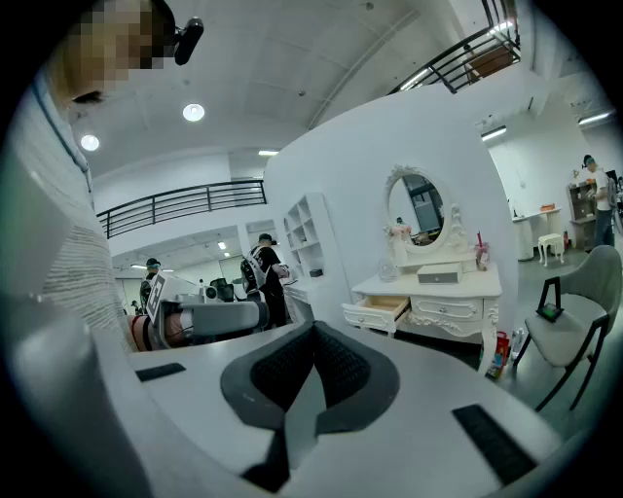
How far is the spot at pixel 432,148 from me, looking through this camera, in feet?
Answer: about 2.4 ft
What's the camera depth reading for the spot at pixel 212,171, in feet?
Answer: about 11.6 ft
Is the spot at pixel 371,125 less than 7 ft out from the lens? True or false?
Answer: true
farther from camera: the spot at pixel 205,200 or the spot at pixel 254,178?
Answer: the spot at pixel 254,178
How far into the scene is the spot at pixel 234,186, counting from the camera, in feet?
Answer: about 12.2 ft
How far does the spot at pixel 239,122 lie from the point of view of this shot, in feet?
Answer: about 10.6 ft
